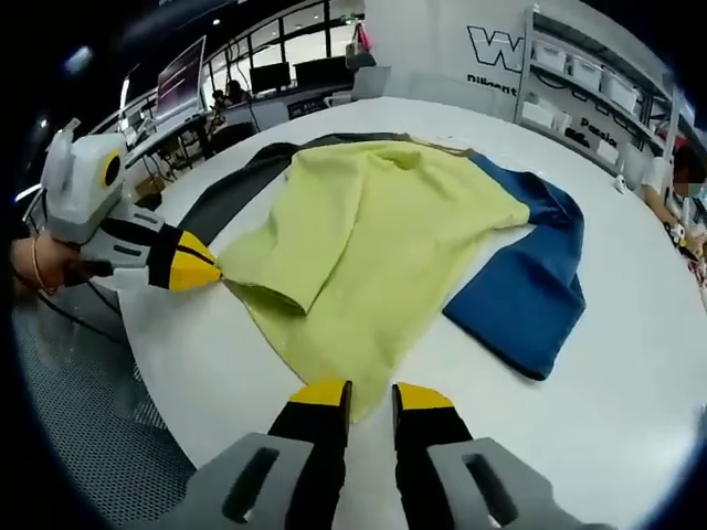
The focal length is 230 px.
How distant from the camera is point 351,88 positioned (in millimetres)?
1857

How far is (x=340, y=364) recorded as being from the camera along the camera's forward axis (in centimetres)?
12.8

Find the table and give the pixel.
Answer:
(619, 364)

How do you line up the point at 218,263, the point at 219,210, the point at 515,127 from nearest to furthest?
1. the point at 218,263
2. the point at 219,210
3. the point at 515,127

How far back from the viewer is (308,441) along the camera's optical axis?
6.3 cm

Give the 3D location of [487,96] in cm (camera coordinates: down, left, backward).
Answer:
(-81.8, -54.5, -71.2)

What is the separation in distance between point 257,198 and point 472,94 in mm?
1077

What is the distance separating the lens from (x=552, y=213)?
199mm

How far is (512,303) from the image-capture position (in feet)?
0.487

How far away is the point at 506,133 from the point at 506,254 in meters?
0.599

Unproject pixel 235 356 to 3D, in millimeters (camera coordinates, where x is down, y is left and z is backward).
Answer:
(53, 88, -131)

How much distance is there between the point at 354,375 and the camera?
12.4 cm

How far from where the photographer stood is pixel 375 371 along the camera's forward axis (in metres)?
0.125

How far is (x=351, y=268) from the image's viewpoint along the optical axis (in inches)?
6.77

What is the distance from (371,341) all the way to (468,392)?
0.220 feet

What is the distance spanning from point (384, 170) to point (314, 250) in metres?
0.164

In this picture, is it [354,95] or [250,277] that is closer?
[250,277]

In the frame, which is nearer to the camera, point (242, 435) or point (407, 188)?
point (242, 435)
